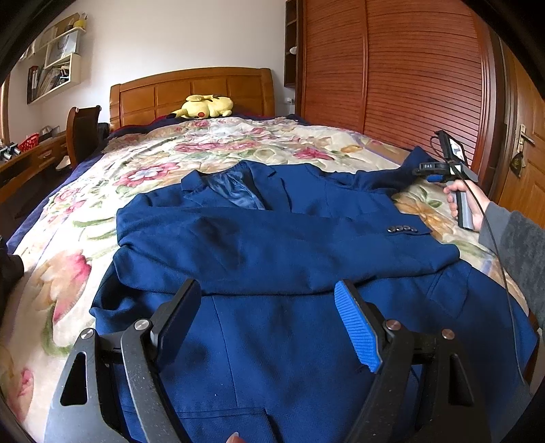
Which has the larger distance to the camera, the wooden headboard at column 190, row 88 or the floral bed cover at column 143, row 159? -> I'd go with the wooden headboard.
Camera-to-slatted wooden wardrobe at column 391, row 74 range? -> Somewhere near 66.4cm.
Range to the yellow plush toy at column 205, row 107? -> 129.1cm.
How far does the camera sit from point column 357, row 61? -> Maybe 81.4cm.
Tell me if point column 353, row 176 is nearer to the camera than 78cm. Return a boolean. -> True
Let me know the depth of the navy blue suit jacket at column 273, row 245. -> The depth is 25.1cm.
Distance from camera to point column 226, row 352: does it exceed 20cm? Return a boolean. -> False
